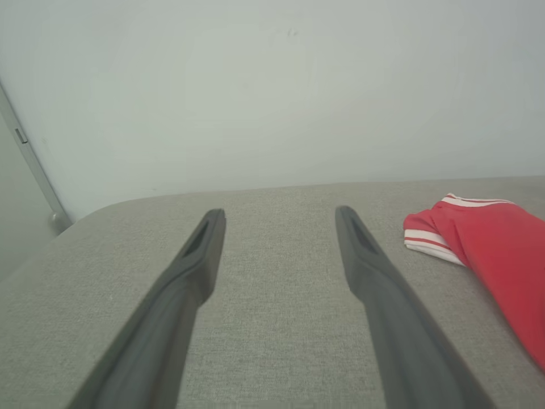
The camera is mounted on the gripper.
**Question:** I'm checking: the spot at (141, 324) further than 13 centimetres from the camera? Reply YES or NO.
**Answer:** NO

**Question:** I'm checking: the spot at (368, 57) further than 24 centimetres from the camera? Reply YES or NO.
**Answer:** YES

**Question:** I'm checking: the spot at (3, 36) further than 40 centimetres from the camera? Reply YES or NO.
**Answer:** YES

**Question:** I'm checking: the spot at (313, 354) further than 40 centimetres from the camera? Reply YES or NO.
**Answer:** NO

**Question:** I'm checking: the spot at (75, 45) further than 110 centimetres from the camera? Reply YES or NO.
**Answer:** NO

**Question:** I'm checking: the spot at (472, 102) further than 30 centimetres from the camera? Reply YES or NO.
**Answer:** YES

**Question:** Estimate the distance between the camera and the spot at (338, 283). Use centimetres. Answer in a sentence.
**Answer:** The distance between the camera and the spot at (338, 283) comes out to 26.7 centimetres.

**Question:** What's the 3D distance the spot at (141, 324) to the spot at (368, 57) (centimetres)? Answer in a sentence.
**Answer:** The actual distance between the spot at (141, 324) and the spot at (368, 57) is close to 60.8 centimetres.

